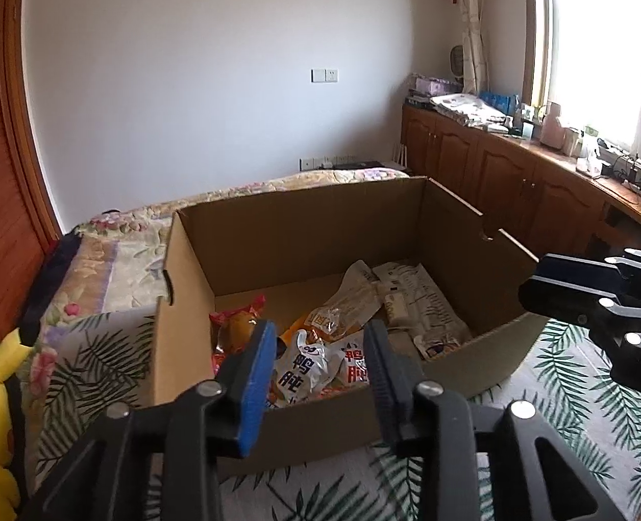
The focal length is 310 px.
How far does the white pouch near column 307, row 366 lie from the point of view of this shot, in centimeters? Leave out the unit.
26.2
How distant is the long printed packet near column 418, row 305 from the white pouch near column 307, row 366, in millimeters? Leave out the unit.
148
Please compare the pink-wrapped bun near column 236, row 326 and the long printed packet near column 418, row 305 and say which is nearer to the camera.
pink-wrapped bun
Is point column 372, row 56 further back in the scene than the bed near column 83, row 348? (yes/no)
yes
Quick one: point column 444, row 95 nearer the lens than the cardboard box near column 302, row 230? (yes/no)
no
